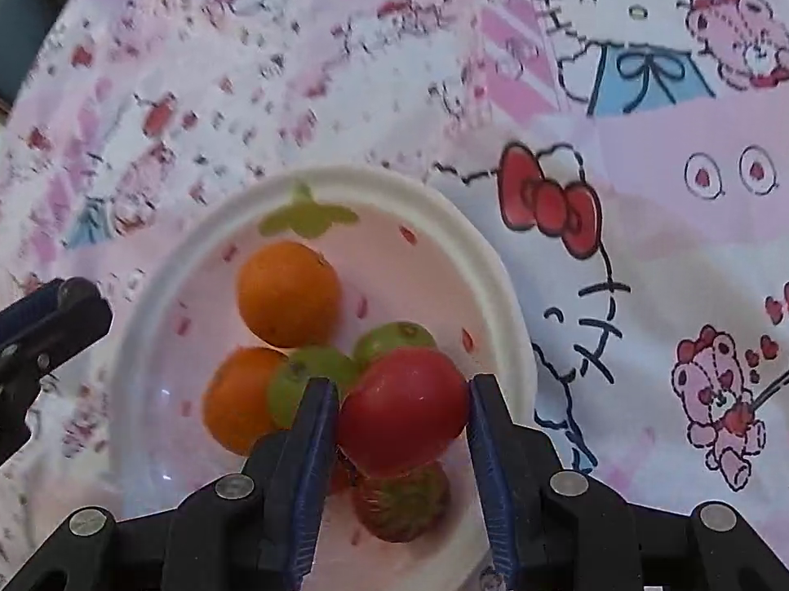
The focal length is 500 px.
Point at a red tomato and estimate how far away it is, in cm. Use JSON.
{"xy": [405, 407], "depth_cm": 11.2}
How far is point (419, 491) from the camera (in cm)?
14.4
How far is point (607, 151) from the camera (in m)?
0.165
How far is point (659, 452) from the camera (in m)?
0.136
